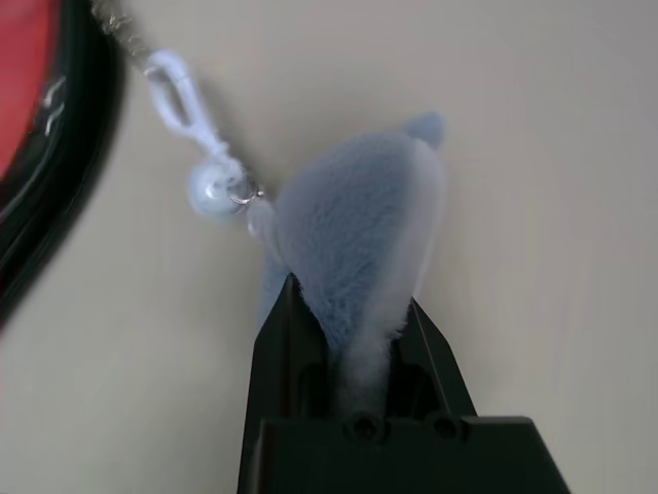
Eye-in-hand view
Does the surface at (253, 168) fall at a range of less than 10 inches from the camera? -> yes
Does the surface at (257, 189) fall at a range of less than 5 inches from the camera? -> no
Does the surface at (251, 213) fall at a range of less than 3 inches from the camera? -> no
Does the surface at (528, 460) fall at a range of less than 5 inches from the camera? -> yes
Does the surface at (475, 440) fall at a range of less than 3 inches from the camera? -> yes
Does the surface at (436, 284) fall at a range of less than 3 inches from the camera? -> no
